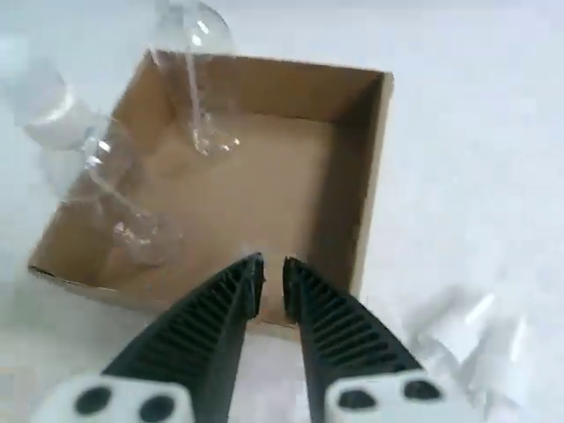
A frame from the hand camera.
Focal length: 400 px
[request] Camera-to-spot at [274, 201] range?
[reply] 25.3 cm
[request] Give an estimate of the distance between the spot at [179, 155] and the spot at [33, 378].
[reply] 15.4 cm
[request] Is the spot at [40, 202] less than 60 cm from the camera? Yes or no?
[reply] Yes
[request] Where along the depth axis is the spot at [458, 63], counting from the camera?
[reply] 30.3 cm
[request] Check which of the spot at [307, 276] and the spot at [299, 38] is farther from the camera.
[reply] The spot at [299, 38]
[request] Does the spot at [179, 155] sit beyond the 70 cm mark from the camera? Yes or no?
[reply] No
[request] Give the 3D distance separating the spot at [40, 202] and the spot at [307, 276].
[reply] 22.0 cm
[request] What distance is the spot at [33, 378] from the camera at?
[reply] 21.2 cm
